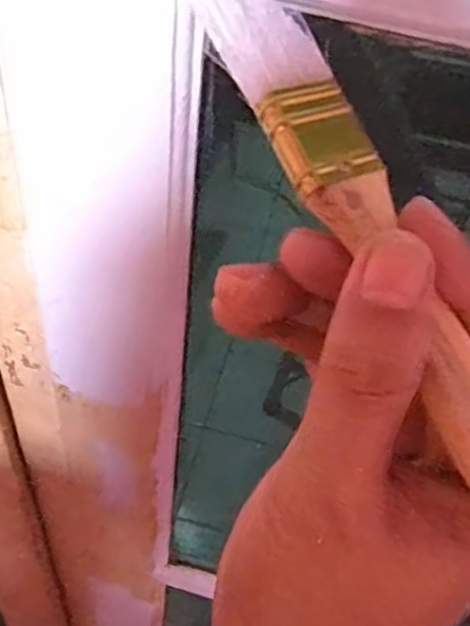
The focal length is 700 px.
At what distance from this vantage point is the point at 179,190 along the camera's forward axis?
26.0 centimetres

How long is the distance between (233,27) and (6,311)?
0.688 ft

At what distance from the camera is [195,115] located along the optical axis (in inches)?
9.48

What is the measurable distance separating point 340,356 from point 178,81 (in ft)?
0.386

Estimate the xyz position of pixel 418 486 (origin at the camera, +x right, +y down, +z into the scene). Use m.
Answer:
(0.044, 0.042, 0.169)

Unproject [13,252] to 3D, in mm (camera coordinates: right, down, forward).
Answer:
(-97, -26, 305)

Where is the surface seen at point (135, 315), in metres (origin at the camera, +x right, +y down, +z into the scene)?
(-0.046, 0.002, 0.324)

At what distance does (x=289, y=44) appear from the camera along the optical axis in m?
0.181

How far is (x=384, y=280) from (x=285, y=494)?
5.5 centimetres

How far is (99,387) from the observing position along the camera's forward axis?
372 millimetres

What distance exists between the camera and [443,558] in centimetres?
16.2

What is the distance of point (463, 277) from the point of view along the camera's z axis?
16.5cm

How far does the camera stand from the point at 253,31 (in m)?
0.179

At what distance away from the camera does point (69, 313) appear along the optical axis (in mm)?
330

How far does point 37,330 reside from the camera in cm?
34.5

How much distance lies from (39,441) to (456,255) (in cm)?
32.5
